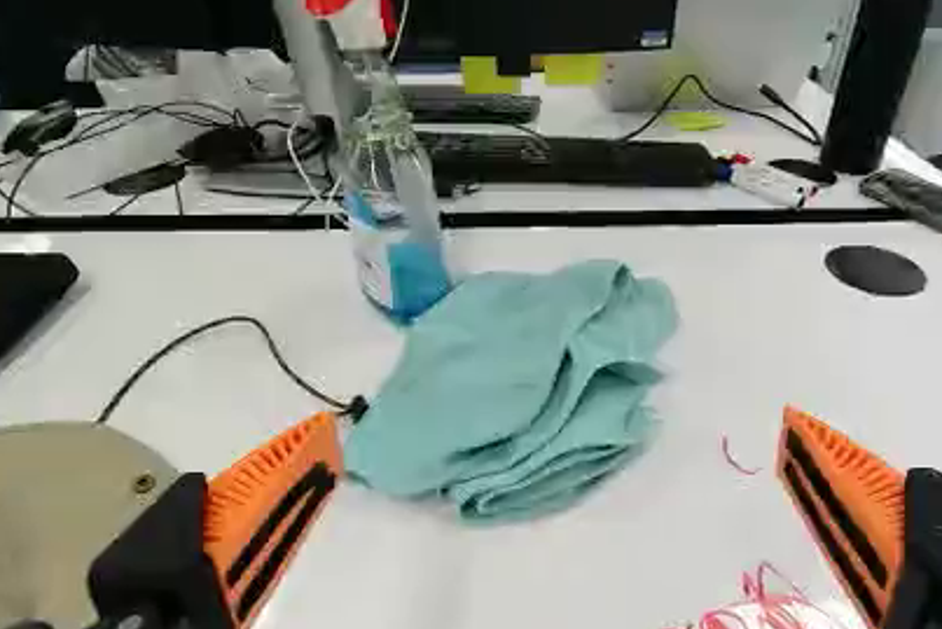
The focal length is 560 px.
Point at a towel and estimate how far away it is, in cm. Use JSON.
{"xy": [513, 408], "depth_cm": 35.3}
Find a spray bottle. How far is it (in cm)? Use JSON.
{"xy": [386, 169], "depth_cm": 40.4}
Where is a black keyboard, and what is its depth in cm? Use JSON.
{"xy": [466, 157], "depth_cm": 68.7}
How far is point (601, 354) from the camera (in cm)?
38.4
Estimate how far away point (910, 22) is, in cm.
61.7
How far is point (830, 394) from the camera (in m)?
0.411
